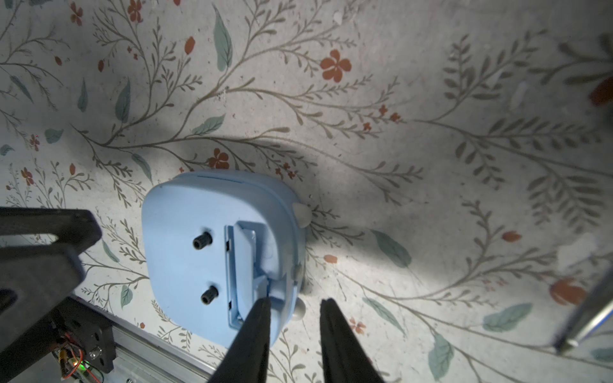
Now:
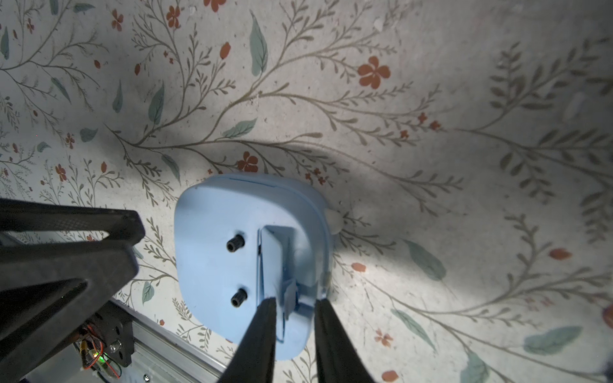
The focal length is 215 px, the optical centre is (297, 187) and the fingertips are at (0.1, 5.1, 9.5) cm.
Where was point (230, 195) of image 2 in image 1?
[195, 193]
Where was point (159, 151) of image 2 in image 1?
[129, 150]
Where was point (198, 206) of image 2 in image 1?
[165, 205]
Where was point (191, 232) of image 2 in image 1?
[158, 231]
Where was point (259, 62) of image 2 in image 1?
[224, 56]
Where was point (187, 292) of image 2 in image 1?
[159, 293]
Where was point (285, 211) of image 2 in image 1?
[250, 206]
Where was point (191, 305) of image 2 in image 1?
[163, 306]
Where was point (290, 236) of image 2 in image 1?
[260, 231]
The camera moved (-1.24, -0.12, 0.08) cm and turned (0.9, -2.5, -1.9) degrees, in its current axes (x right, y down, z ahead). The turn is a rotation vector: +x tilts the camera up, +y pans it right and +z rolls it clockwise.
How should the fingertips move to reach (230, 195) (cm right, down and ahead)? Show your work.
Match in image 1: (195, 193)
Lens distortion: small
With the camera's turn undone = (195, 193) rotated by (-0.9, 2.5, 1.9) degrees = (206, 193)
Shift in x = 206 - 230 = -24 px
Pixels from centre = 206 - 297 = -91 px
Depth = (focal length · move right - pixels from centre · move ahead) / shift = (215 · (-1.24) - (-91) · 0.08) / (-24) = (-266.6 - (-7.28)) / (-24) = -259.32 / (-24) = 10.8 cm
Right of the camera = (x - centre x) · depth / focal length = (230 - 297) · 10.8 / 215 = -3.4 cm
Down from the camera = (y - centre y) · depth / focal length = (195 - 187) · 10.8 / 215 = 0.4 cm
From the fingertips = (right, down, depth) - fingertips = (-3.4, 0.4, 10.8) - (0.1, 5.1, 9.5) = (-3.5, -4.7, 1.3) cm
Would closing now pinch that exact spot? no
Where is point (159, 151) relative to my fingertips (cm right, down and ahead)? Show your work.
Match in image 1: (129, 150)
Lens distortion: small
With the camera's turn undone = (129, 150) rotated by (-0.9, 2.5, 1.9) degrees = (145, 149)
Shift in x = 145 - 159 = -14 px
Pixels from centre = 145 - 297 = -152 px
Depth = (focal length · move right - pixels from centre · move ahead) / shift = (215 · (-1.24) - (-152) · 0.08) / (-14) = (-266.6 - (-12.16)) / (-14) = -254.44 / (-14) = 18.2 cm
Right of the camera ≈ -11.6 cm
Down from the camera ≈ -2.9 cm
From the fingertips = (right, down, depth) - fingertips = (-11.6, -2.9, 18.2) - (0.1, 5.1, 9.5) = (-11.7, -8.0, 8.7) cm
Would closing now pinch that exact spot? no
